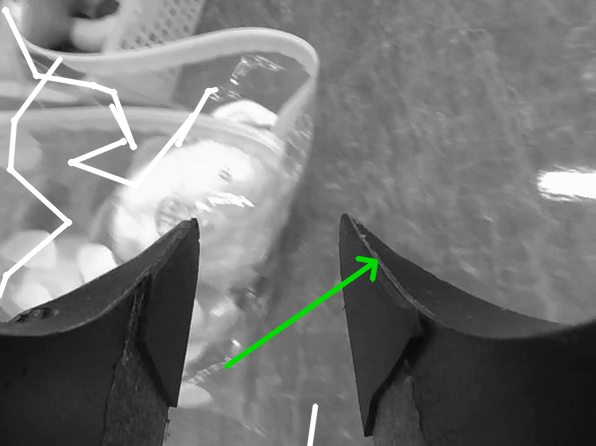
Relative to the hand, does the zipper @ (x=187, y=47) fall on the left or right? left
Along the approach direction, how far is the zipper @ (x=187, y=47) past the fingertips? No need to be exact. 11 centimetres
